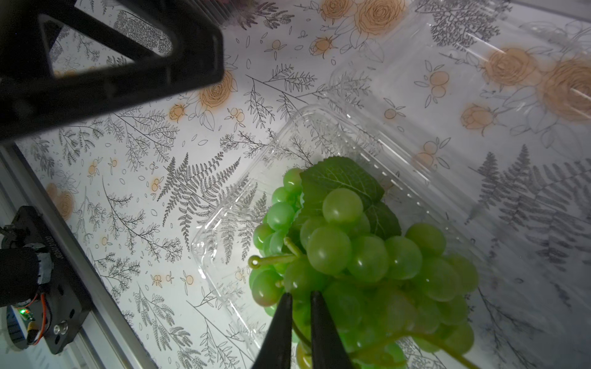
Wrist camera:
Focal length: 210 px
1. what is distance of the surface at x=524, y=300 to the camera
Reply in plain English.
The surface at x=524, y=300 lies at roughly 128mm from the camera.
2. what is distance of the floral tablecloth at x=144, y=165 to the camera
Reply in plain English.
The floral tablecloth at x=144, y=165 lies at roughly 243mm from the camera.
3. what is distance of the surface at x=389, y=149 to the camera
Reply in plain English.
The surface at x=389, y=149 lies at roughly 164mm from the camera.
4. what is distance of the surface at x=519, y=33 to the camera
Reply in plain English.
The surface at x=519, y=33 lies at roughly 148mm from the camera.
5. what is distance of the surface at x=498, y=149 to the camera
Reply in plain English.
The surface at x=498, y=149 lies at roughly 142mm from the camera.
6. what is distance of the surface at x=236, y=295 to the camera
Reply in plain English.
The surface at x=236, y=295 lies at roughly 187mm from the camera.
